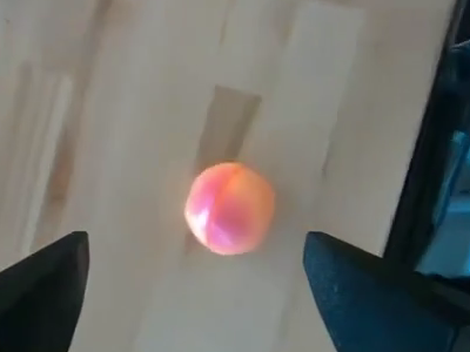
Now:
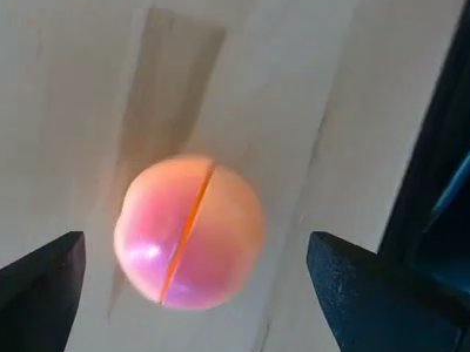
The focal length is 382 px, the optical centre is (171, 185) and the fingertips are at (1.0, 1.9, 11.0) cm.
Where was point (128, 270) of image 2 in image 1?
[192, 229]
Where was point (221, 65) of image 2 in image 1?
[258, 115]
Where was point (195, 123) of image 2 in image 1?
[241, 148]
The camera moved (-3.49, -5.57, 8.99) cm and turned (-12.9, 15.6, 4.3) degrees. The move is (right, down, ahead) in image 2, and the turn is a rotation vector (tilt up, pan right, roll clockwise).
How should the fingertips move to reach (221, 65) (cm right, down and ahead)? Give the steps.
In image 1: (258, 115)
Lens distortion: small
With the camera's turn undone = (258, 115) rotated by (12.9, -15.6, -4.3) degrees = (145, 20)
Disparity in x = 145 - 221 = -76 px
Pixels from centre = 145 - 171 = -26 px
Depth = (focal length · move right - pixels from centre · move ahead) / disparity = (382 · (-3.49) - (-26) · 8.99) / (-76) = (-1333.18 - (-233.74)) / (-76) = -1099.44 / (-76) = 14.5 cm
Right of the camera = (x - centre x) · depth / focal length = (221 - 171) · 14.5 / 382 = 1.9 cm
Down from the camera = (y - centre y) · depth / focal length = (65 - 185) · 14.5 / 382 = -4.6 cm
Offset = (right, down, depth) - fingertips = (1.9, -4.6, 14.5) - (1.0, 1.9, 11.0) = (0.9, -6.5, 3.5) cm
Is that point where the fingertips would close? no
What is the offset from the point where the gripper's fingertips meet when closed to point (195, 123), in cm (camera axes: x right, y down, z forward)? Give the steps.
In image 1: (241, 148)
Lens distortion: small
With the camera's turn undone = (241, 148) rotated by (12.9, -15.6, -4.3) degrees = (130, 57)
Disparity in y = 57 - 123 = -66 px
Pixels from centre = 57 - 185 = -128 px
Depth = (focal length · move down - pixels from centre · move ahead) / disparity = (382 · (-5.57) - (-128) · 8.99) / (-66) = (-2127.74 - (-1150.72)) / (-66) = -977.02 / (-66) = 14.8 cm
Right of the camera = (x - centre x) · depth / focal length = (195 - 171) · 14.8 / 382 = 0.9 cm
Down from the camera = (y - centre y) · depth / focal length = (123 - 185) · 14.8 / 382 = -2.4 cm
Offset = (right, down, depth) - fingertips = (0.9, -2.4, 14.8) - (1.0, 1.9, 11.0) = (-0.1, -4.3, 3.8) cm
Is that point where the fingertips would close? no
